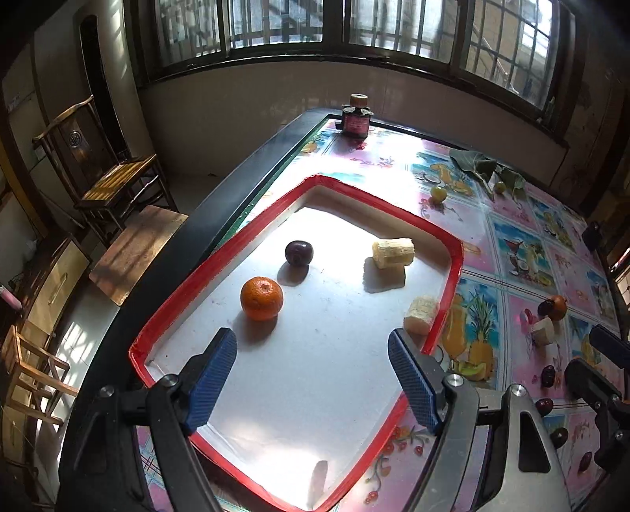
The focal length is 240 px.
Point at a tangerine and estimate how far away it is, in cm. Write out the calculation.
Pixel: (261, 294)
Endpoints: (240, 298), (283, 298)
Apparent size = 283 - 240 = 43 px
Physical size: about 3.4 cm
Depth = focal length * physical size / apparent size = 240 * 3.4 / 43 = 19.0 cm
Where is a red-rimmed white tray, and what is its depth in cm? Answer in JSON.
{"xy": [311, 392], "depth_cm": 16.9}
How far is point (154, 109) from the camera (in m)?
1.121
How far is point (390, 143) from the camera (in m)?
0.417
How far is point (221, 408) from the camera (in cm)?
15.7
